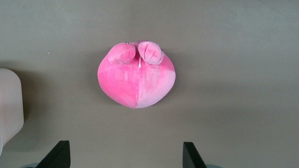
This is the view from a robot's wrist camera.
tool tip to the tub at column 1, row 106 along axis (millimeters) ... 269
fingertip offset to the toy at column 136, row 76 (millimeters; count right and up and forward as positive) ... [4, 32, 248]
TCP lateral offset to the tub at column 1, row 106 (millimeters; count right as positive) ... -305
